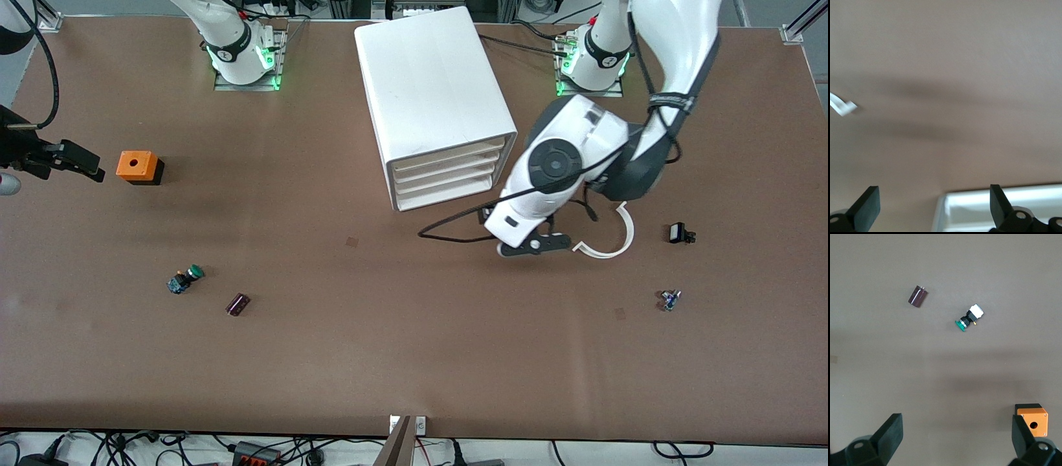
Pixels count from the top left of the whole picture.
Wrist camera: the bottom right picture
the dark purple cylinder at (918, 296) from gripper fingertips: 41.4 cm
vertical gripper jog to the green button at (969, 317) in wrist frame: Up: 10.8 cm
approach-axis distance from the gripper tips to the green button at (969, 317): 36.1 cm
side shift to align with the green button at (969, 317): Right: 0.9 cm
